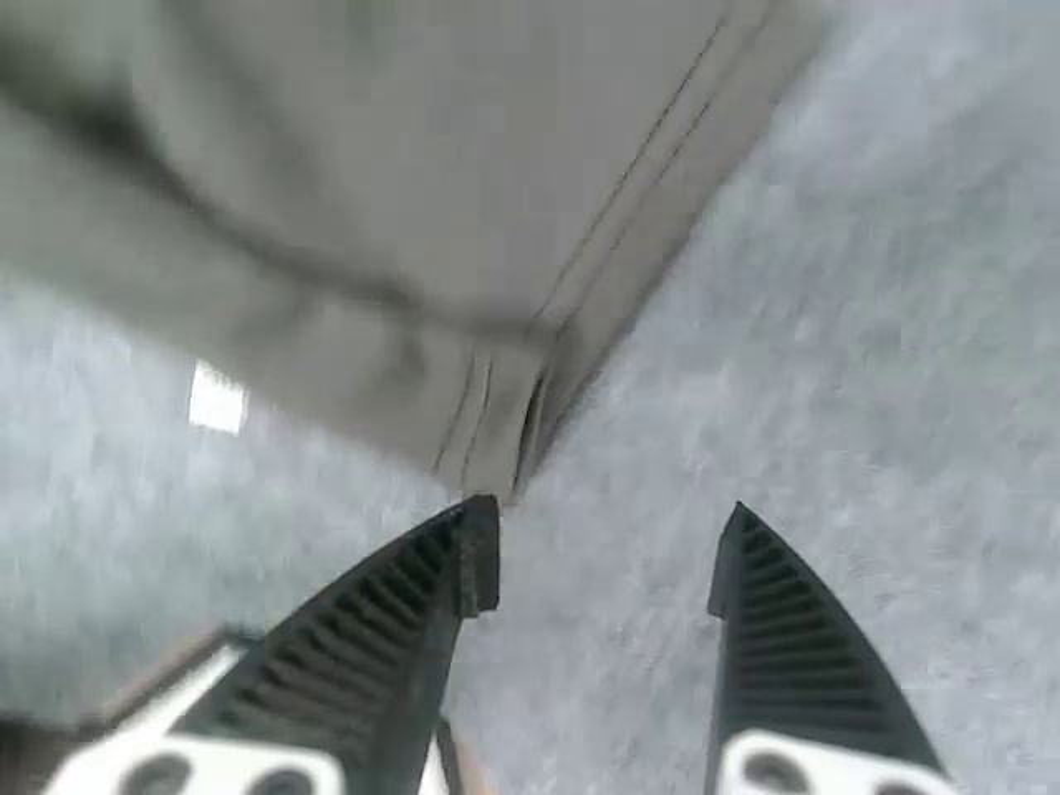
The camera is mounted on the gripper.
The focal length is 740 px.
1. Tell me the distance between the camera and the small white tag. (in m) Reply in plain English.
Maybe 0.196 m.
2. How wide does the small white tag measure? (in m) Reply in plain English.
0.015 m, roughly.
